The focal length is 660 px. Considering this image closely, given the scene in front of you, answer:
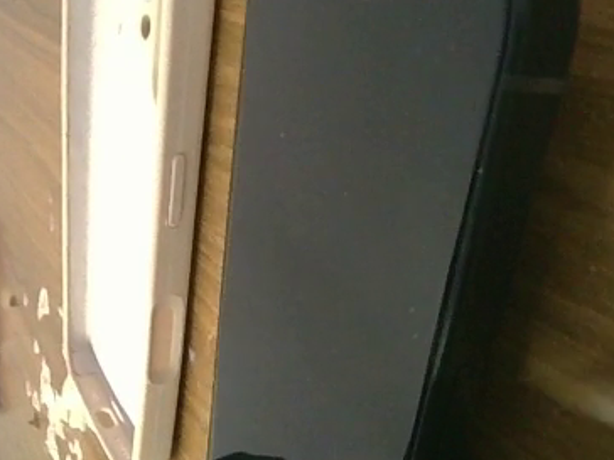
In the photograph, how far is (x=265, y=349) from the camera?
0.387ft

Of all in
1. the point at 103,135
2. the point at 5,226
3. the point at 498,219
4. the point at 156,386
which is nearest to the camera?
the point at 498,219

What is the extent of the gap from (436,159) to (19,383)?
36.8 cm

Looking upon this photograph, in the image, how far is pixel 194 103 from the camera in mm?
148

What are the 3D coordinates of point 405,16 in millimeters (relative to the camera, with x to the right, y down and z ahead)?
(12, -26, 83)

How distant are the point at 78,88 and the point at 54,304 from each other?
0.400 ft

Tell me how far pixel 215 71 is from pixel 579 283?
94 mm

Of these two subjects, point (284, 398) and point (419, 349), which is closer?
point (419, 349)

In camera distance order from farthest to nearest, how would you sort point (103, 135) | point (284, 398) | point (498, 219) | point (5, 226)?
point (5, 226)
point (103, 135)
point (284, 398)
point (498, 219)

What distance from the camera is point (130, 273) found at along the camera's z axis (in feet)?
0.636

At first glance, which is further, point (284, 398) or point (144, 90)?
point (144, 90)

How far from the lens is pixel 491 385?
9.4cm

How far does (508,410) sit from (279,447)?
0.043 metres

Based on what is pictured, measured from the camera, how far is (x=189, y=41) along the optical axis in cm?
14.2

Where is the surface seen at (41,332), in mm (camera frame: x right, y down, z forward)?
(-133, 51, 316)

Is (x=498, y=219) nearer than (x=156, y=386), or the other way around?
(x=498, y=219)

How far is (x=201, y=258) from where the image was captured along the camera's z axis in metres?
0.162

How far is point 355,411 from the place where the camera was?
0.096 metres

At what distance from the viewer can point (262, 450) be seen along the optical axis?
122mm

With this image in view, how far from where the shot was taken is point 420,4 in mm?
81

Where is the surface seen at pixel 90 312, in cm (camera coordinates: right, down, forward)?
(-7.8, 3.0, 23.0)

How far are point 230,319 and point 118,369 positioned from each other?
0.097 metres

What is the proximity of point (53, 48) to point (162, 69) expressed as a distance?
12.9 cm
